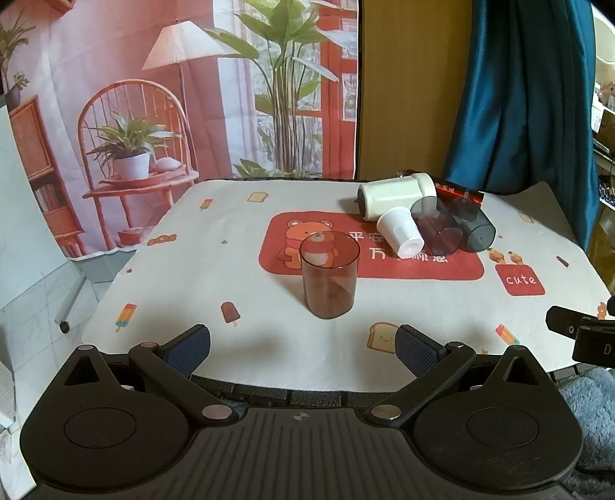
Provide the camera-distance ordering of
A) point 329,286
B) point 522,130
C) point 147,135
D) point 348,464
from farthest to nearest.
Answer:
point 147,135
point 522,130
point 329,286
point 348,464

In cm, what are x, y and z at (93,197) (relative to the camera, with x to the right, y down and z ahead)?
(-72.4, -21.5, 80.2)

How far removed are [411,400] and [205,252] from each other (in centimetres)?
44.8

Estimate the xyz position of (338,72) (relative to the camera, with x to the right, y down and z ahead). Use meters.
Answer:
(0.104, -0.512, 0.673)

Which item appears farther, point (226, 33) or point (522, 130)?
point (226, 33)

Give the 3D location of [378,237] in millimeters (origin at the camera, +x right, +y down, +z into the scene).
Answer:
(134, -38, 491)

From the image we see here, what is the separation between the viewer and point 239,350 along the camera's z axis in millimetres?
325

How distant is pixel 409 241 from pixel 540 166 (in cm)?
48.4

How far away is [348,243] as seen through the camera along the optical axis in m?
0.339

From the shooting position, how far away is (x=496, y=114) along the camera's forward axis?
18.79 inches

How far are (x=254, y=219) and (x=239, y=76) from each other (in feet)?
1.432

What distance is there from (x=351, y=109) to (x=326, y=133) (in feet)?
0.337

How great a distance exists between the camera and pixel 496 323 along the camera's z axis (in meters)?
0.334

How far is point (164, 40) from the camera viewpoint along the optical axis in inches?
21.25

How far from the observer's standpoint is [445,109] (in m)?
0.567

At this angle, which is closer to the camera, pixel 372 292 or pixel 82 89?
pixel 372 292

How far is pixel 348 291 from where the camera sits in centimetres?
33.8

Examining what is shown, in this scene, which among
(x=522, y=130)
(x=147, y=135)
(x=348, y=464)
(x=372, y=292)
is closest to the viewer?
(x=348, y=464)

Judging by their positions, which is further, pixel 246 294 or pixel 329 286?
pixel 246 294

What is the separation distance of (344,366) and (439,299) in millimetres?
175

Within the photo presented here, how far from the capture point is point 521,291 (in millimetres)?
373

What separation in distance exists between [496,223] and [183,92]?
852 millimetres

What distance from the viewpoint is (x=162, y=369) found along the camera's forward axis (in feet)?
0.253
